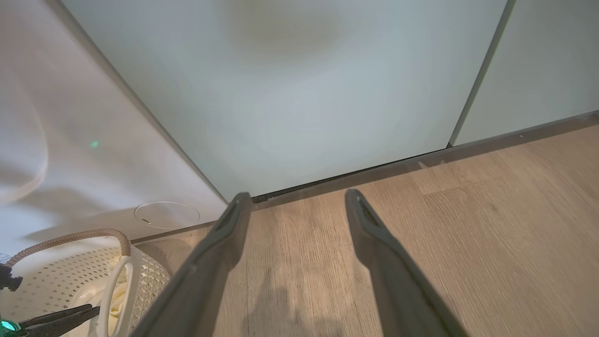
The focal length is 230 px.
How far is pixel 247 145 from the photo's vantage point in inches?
12.65

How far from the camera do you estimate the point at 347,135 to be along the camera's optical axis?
34.2cm

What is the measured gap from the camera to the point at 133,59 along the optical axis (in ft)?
0.687

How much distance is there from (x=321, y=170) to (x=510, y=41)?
300 millimetres

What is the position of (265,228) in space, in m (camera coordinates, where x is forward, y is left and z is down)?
(0.477, 0.068, 0.123)

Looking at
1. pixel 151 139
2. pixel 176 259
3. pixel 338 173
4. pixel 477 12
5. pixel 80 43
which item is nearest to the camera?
pixel 80 43

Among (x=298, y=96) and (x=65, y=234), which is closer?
(x=298, y=96)

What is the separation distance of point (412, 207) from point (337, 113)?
268 mm

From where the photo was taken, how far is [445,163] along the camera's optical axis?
0.491 meters

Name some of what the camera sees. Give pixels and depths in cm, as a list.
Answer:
- basket [61,280]: 41.9 cm

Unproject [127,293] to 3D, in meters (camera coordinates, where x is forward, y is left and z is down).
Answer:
(0.316, 0.241, 0.176)

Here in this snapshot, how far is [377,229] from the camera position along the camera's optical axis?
87 mm

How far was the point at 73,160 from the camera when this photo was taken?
28.8 centimetres

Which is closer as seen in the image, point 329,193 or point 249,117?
point 249,117

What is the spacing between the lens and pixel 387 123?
336 mm

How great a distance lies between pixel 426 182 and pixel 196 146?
0.437 meters

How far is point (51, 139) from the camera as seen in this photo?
0.843 ft

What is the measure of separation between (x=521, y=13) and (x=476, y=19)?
0.185 feet
